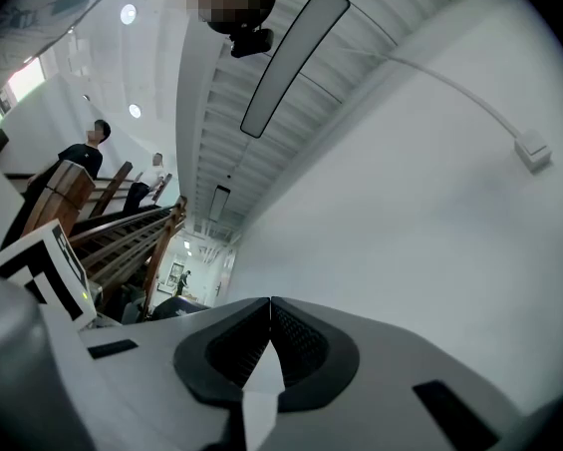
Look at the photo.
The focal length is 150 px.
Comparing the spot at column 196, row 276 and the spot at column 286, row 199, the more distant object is the spot at column 196, row 276.
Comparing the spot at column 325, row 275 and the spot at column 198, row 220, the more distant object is the spot at column 198, row 220.
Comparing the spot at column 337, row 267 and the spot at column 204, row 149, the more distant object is the spot at column 204, row 149.
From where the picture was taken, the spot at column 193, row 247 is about 4.65 metres away.
